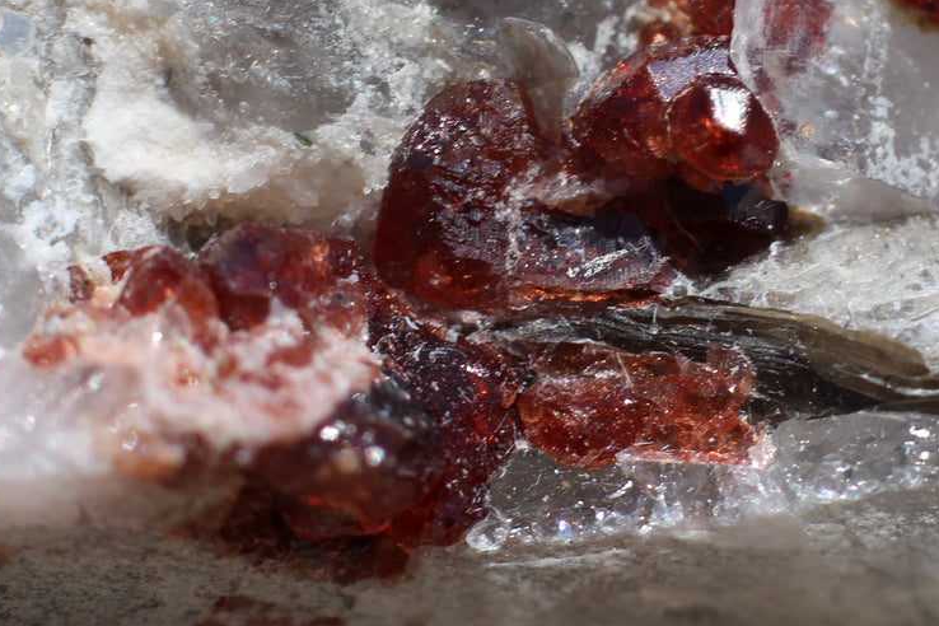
how long is the cluster of red garnet crystals at (405, 407) actually, not in the image
Answer:
17 mm
Find the depth of the faceted garnet crystal at (499, 216).
Answer:
47 mm
